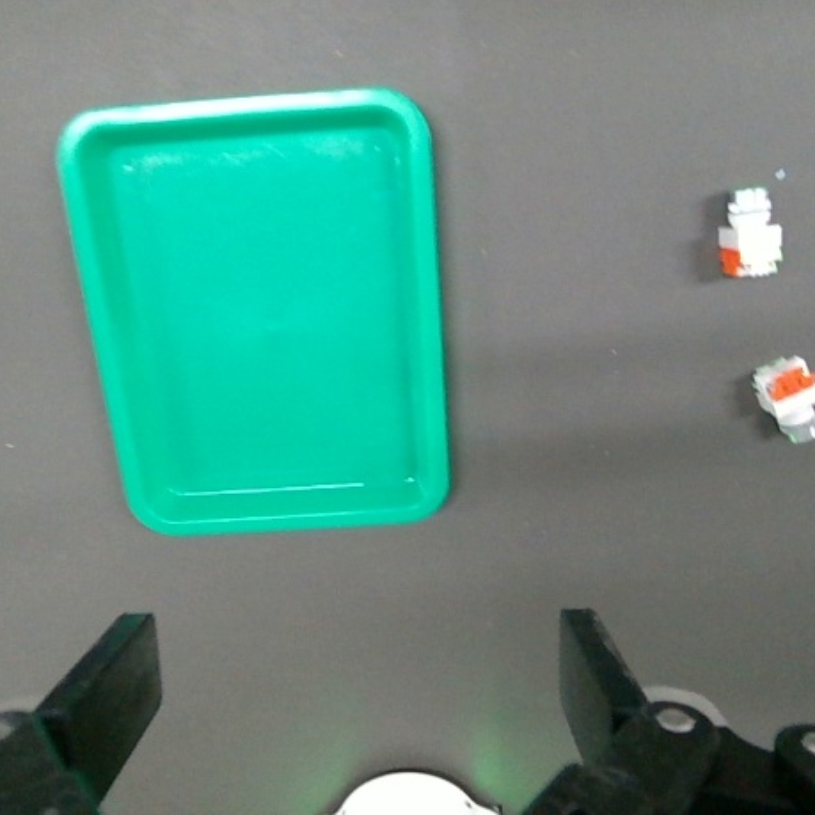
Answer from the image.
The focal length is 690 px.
How wide must the gripper open to fit around the green tray in centimetres? Round it. -> 27
the depth at the green tray in centimetres? Round it. -> 54
